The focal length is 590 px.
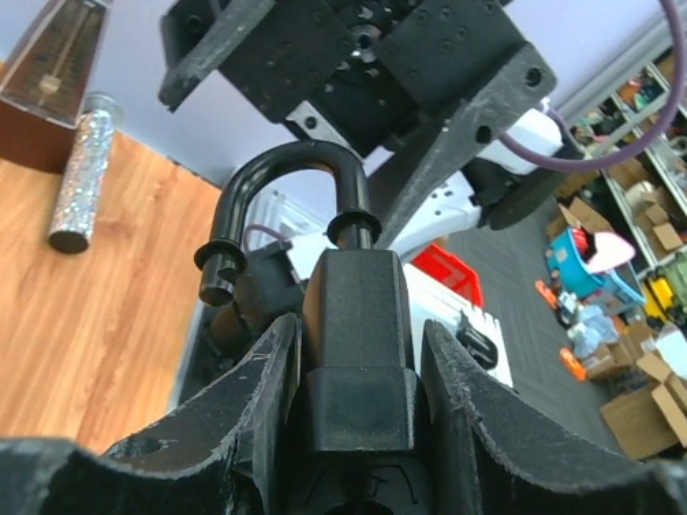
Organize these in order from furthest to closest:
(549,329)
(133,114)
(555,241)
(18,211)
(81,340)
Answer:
(555,241), (549,329), (133,114), (18,211), (81,340)

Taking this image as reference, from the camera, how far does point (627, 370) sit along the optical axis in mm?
3367

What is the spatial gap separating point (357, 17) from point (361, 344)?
17.7 centimetres

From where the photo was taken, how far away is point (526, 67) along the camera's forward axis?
0.229 meters

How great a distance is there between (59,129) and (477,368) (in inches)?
24.79

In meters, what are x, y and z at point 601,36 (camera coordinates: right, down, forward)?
(0.329, -0.282, 0.734)

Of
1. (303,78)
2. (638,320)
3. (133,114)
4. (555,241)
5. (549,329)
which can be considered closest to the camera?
(303,78)

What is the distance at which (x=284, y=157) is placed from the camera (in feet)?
0.553

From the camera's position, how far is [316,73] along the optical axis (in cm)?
23.6

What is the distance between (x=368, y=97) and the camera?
0.257 m

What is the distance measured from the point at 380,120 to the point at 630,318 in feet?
13.369

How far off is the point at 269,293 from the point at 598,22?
0.533 meters

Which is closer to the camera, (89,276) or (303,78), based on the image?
(303,78)

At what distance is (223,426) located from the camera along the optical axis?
0.080 metres

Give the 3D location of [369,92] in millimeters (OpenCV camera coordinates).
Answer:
(12, -72, 255)

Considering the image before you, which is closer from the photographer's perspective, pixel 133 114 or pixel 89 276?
pixel 89 276

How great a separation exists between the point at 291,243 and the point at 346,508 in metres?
0.489

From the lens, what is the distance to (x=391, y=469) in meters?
0.098

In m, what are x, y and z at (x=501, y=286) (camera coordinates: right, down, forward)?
(0.895, 0.162, 3.294)

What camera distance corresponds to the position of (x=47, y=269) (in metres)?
0.588

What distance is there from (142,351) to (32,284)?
0.120m

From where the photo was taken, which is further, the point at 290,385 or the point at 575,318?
the point at 575,318

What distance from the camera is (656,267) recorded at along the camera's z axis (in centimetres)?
410.7
